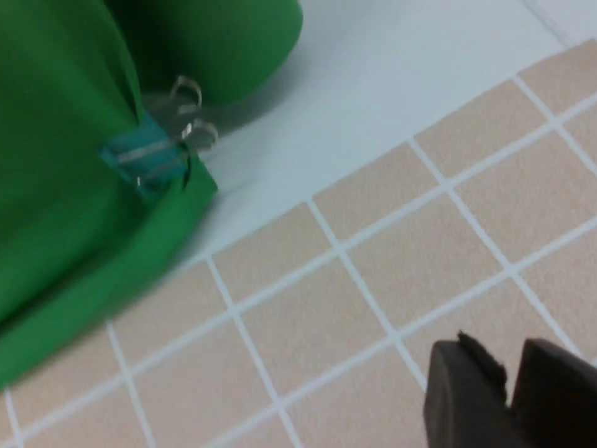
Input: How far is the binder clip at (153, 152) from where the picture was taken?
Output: I'd estimate 21.3 cm.
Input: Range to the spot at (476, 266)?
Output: Around 20.3 cm.
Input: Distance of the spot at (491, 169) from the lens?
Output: It's roughly 21.7 cm from the lens.
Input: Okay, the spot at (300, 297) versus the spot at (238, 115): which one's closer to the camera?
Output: The spot at (300, 297), by the look of it.
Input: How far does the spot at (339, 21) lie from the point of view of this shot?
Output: About 26.3 cm.
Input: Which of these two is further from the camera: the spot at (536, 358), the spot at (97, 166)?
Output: The spot at (97, 166) is the farther one.
